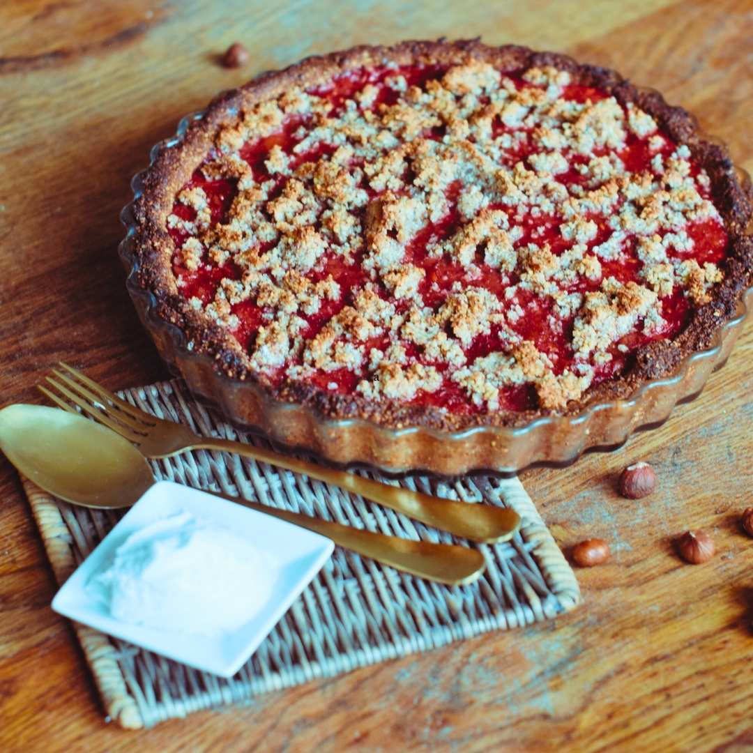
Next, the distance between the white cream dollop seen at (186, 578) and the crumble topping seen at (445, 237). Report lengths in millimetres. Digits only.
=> 214
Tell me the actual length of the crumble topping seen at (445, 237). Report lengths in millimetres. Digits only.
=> 252
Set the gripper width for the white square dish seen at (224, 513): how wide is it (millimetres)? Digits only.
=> 73
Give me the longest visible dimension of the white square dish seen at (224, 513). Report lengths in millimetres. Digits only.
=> 107
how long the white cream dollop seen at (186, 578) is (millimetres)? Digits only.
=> 68
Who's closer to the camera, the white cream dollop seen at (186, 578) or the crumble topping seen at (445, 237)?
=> white cream dollop
